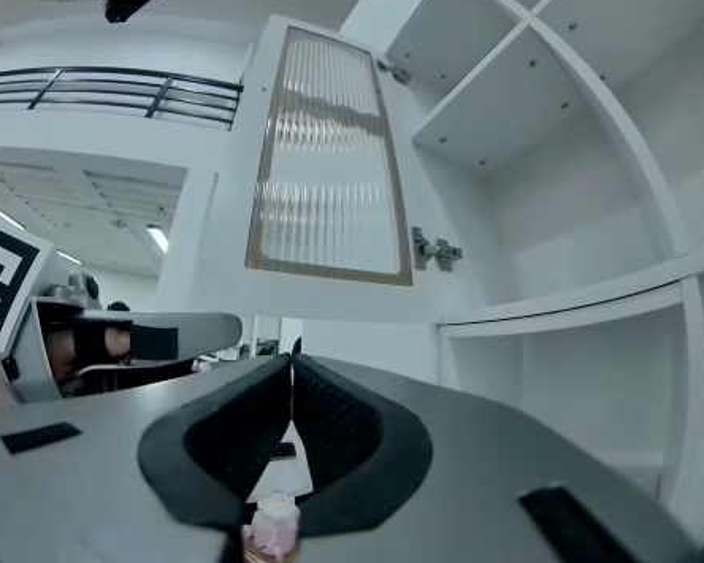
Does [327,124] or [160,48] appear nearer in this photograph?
[327,124]

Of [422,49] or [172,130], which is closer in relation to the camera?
[422,49]

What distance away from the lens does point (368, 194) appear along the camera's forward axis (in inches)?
12.45

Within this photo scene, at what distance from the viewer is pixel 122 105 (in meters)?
1.208

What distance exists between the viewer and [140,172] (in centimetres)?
131.3

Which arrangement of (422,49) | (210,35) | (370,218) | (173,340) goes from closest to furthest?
(173,340)
(370,218)
(422,49)
(210,35)

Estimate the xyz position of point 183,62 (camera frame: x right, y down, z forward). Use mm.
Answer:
(-1823, -2498, 1588)

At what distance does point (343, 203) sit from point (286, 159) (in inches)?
3.65

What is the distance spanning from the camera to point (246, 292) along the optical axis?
8.54 inches

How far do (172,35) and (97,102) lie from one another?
158.1 cm

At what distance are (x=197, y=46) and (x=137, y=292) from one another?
190.50 inches

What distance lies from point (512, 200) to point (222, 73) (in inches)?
123.29

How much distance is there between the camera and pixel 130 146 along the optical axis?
1137 millimetres

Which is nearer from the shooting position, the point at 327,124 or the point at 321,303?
the point at 321,303

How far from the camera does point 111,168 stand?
120.4cm

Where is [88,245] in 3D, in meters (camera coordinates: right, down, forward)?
(-4.570, -0.457, 2.601)

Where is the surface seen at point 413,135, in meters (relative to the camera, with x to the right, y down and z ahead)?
(0.120, -0.255, 0.388)

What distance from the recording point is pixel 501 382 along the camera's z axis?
365mm

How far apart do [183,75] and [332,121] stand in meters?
2.784

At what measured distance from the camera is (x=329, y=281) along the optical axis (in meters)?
0.262

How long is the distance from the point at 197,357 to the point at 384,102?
19.72 inches

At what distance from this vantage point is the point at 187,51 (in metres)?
1.630

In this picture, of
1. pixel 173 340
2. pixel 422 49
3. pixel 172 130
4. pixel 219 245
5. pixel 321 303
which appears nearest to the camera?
pixel 173 340
